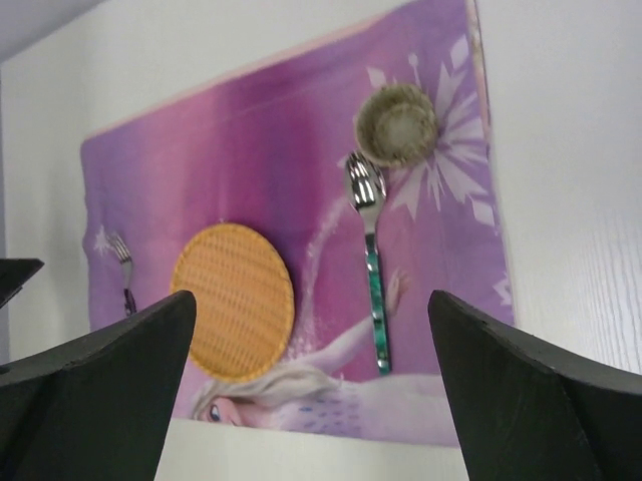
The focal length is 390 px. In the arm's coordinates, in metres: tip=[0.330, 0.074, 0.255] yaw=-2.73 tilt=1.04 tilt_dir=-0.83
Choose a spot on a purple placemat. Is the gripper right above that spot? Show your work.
Purple placemat: at (248, 150)
Spot straight below the gripper: (435, 286)
Offset right in the picture ≈ -0.210 m
Offset up in the picture ≈ 0.153 m
Picture right, in the arm's axes = (cos(yaw), sin(yaw)) = (cos(-2.73), sin(-2.73)) = (-0.916, -0.400)
Picture up, in the arm's axes = (-sin(yaw), cos(yaw)) = (0.400, -0.916)
Move = offset right · picture right + offset up · picture up = -0.210 · (-0.916, -0.400) + 0.153 · (0.400, -0.916) = (0.254, -0.056) m
Target = tip + move = (0.330, 0.074) + (0.254, -0.056) = (0.584, 0.018) m
Distance to move = √(0.254² + (-0.056)²) = 0.260 m
Lined up (within 0.02 m)? 0.260 ≥ 0.02, so no
